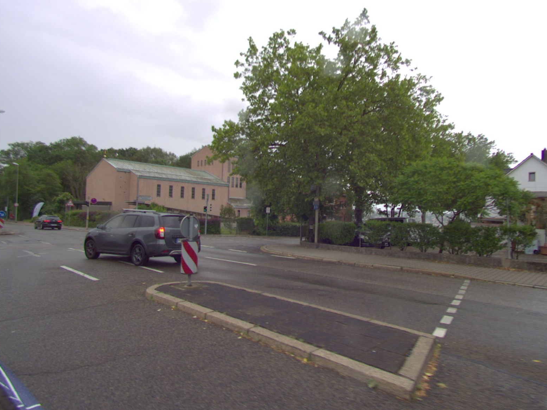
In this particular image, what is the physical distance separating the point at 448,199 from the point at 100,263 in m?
11.9

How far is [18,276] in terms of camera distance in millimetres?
8132

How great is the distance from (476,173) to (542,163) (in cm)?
2956

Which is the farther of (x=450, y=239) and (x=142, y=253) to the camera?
(x=450, y=239)

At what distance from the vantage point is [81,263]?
10.2m

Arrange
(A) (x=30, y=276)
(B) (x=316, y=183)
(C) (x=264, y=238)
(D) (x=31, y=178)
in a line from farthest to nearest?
(D) (x=31, y=178) > (C) (x=264, y=238) > (B) (x=316, y=183) > (A) (x=30, y=276)

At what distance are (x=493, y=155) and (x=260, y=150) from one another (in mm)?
64101

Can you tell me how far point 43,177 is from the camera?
73.8m

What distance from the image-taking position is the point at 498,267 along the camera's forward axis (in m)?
11.0

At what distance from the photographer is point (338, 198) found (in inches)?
980

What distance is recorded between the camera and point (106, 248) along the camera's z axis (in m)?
11.0

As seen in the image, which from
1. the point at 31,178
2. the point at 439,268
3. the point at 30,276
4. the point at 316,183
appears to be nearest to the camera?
the point at 30,276

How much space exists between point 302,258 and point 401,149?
9921 mm

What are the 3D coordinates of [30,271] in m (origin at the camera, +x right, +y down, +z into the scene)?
(-6.08, 1.63, 8.88)

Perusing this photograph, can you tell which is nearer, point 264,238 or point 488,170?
point 488,170

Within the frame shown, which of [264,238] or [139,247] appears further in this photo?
[264,238]

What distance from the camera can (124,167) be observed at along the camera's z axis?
66178mm

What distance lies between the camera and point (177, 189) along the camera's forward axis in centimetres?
6909

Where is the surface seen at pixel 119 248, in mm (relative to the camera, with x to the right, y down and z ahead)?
(-4591, 1267, 10534)

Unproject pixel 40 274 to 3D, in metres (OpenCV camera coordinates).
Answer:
(-5.60, 1.63, 8.54)

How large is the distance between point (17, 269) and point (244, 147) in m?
12.0

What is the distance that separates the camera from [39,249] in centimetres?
1429

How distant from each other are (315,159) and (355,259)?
533 cm
